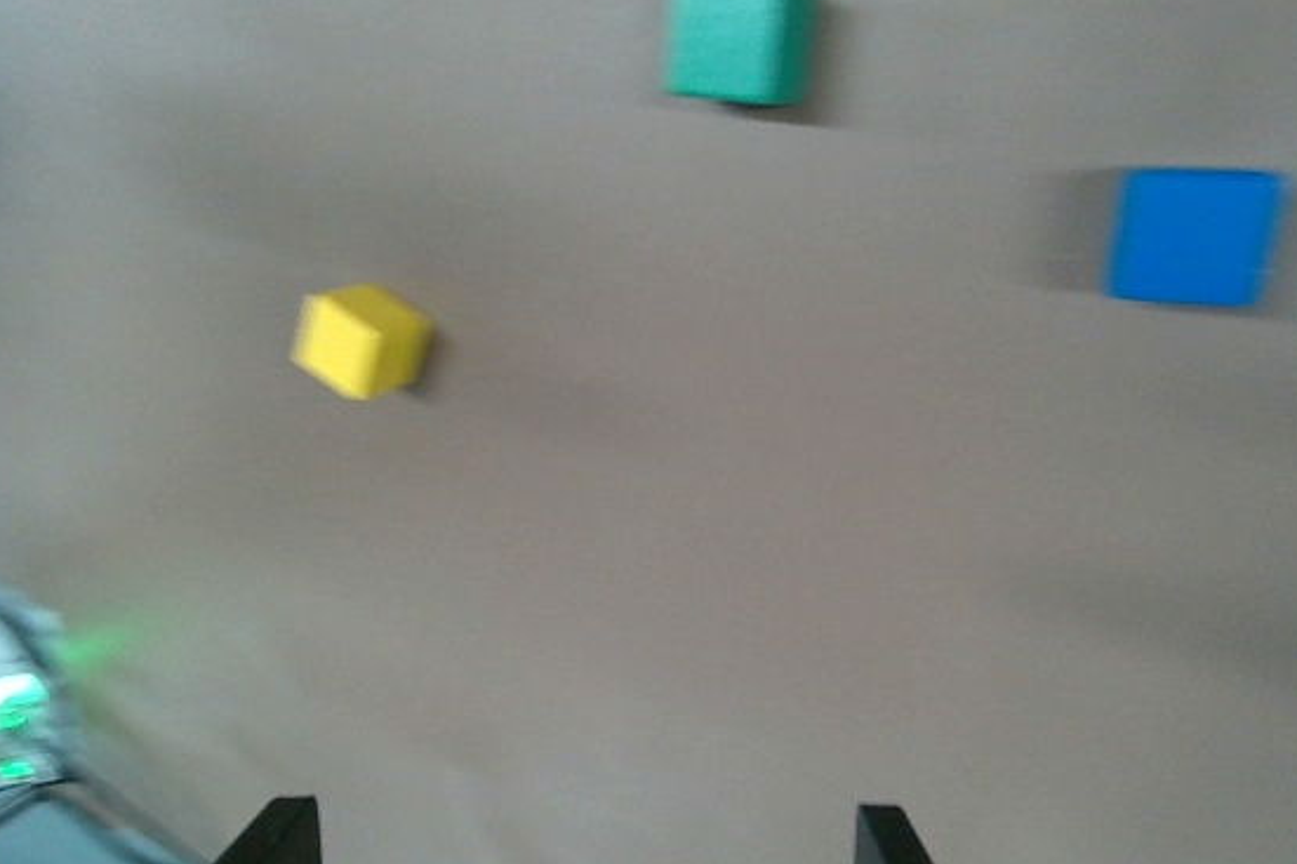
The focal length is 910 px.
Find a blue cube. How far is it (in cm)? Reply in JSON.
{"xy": [1199, 229], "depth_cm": 34.3}
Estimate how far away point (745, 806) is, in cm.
60.6
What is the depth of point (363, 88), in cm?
52.9
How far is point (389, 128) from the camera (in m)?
0.53
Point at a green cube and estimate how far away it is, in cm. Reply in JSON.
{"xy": [737, 29], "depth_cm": 38.6}
